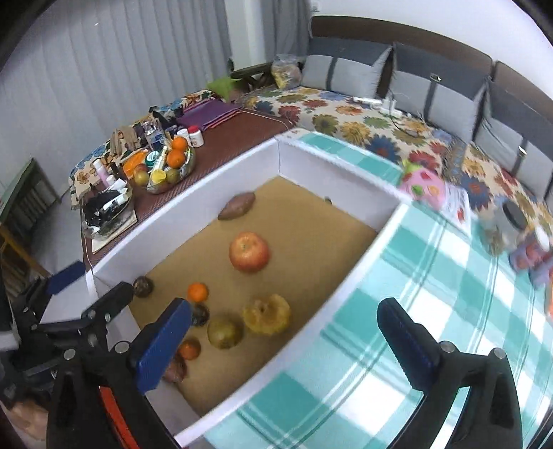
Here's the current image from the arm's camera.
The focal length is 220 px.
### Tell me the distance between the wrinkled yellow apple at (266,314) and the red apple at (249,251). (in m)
Around 0.105 meters.

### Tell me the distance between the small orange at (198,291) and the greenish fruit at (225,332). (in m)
Around 0.095 meters.

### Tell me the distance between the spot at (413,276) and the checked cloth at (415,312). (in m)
Around 0.069 meters.

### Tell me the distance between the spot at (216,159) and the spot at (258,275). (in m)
Around 0.552 meters.

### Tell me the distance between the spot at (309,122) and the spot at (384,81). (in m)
Around 0.625 meters.

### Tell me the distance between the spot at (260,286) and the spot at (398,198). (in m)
Around 0.272 meters.

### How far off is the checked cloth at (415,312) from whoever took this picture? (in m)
That's 0.292 meters.

